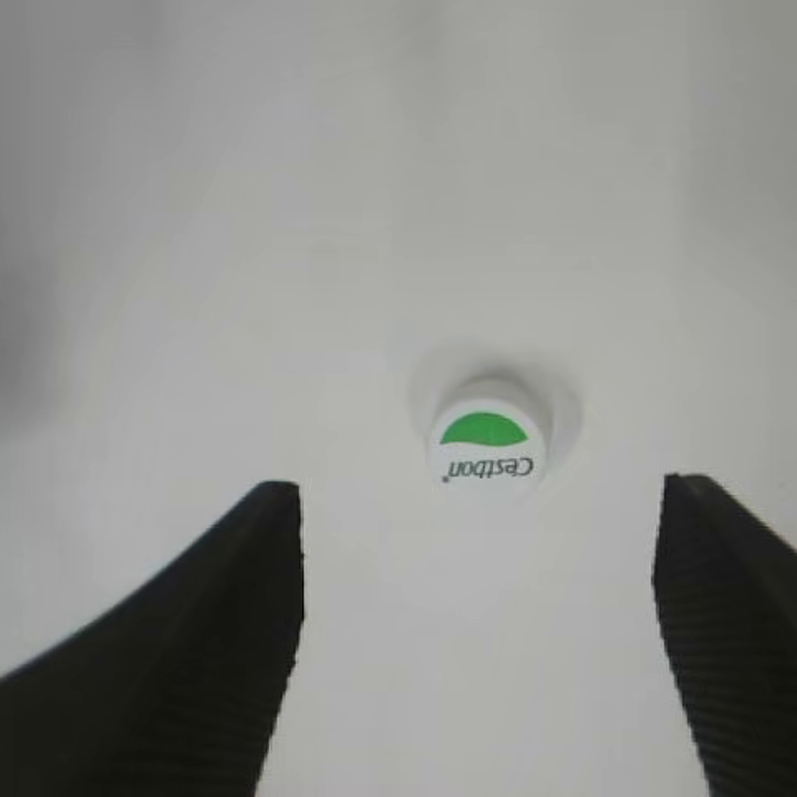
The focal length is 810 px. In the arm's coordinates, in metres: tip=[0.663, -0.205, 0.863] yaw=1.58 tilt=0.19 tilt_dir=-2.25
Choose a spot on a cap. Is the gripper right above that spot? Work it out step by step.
Cap: at (488, 445)
Going straight down, the gripper lands at: (516, 396)
Gap right in the image ≈ -0.006 m
Gap up in the image ≈ -0.011 m
Image right, in the arm's axes = (cos(yaw), sin(yaw)) = (cos(1.58), sin(1.58)) = (-0.009, 1.000)
Image up, in the arm's axes = (-sin(yaw), cos(yaw)) = (-1.000, -0.009)
Move = gap right × image right + gap up × image up = -0.006 × (-0.009, 1.000) + (-0.011) × (-1.000, -0.009) = (0.011, -0.006) m
New position = tip + move = (0.663, -0.205) + (0.011, -0.006) = (0.674, -0.211) m
Distance to move = √(0.011² + (-0.006)²) = 0.013 m
Lined up (within 0.02 m)? 0.013 < 0.02, so yes
